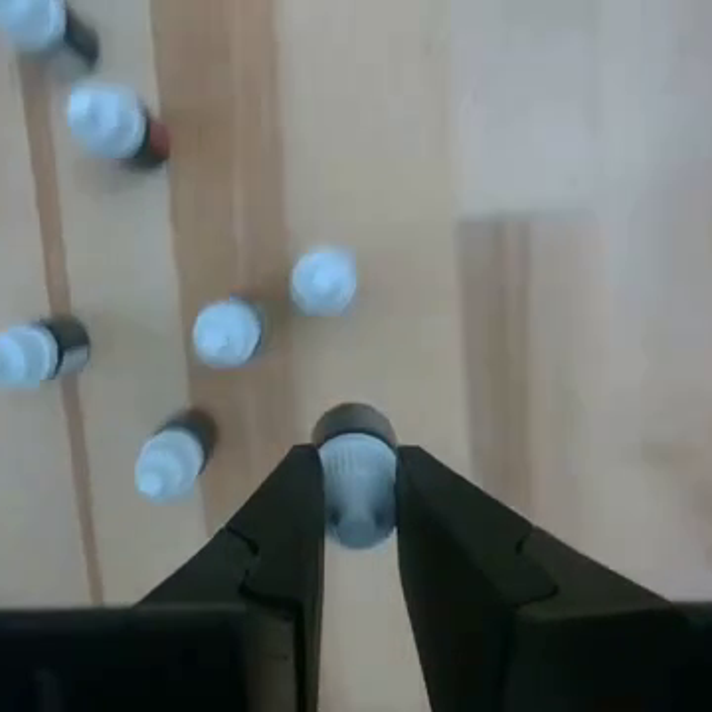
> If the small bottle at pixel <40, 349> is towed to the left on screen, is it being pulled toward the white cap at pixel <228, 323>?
no
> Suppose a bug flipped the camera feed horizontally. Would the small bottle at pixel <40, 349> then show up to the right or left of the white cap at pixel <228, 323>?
right
